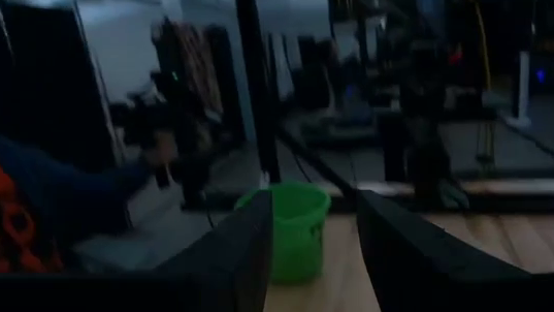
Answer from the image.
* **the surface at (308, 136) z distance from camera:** 1.31 m.
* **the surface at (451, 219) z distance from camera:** 0.70 m.
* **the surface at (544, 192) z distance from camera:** 0.72 m.
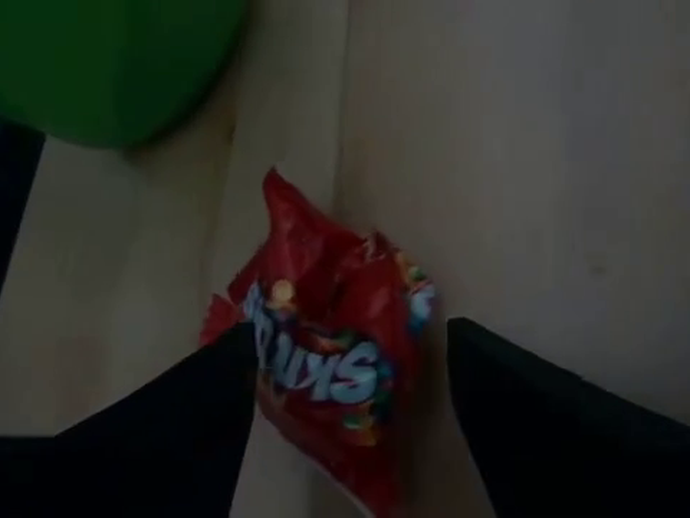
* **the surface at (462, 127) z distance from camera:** 0.12 m.
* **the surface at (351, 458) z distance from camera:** 0.09 m.
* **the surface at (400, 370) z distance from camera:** 0.09 m.
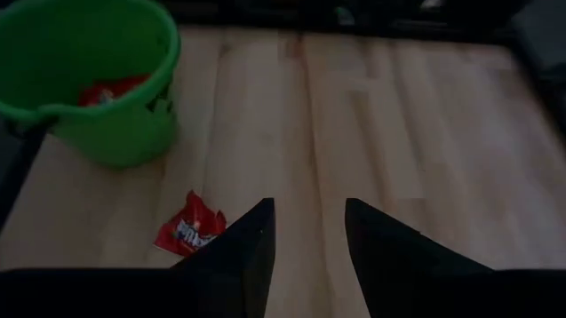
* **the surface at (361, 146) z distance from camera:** 0.39 m.
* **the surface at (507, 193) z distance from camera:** 0.37 m.
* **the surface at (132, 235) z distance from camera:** 0.30 m.
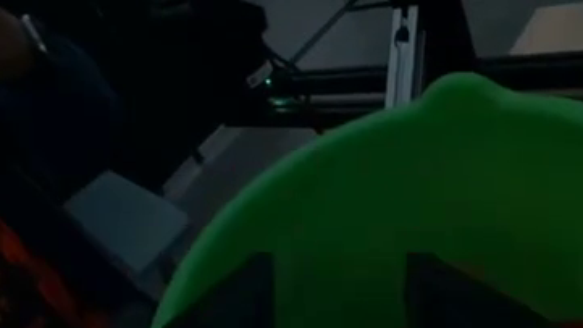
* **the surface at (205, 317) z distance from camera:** 0.07 m.
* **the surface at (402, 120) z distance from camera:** 0.21 m.
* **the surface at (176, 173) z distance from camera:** 2.26 m.
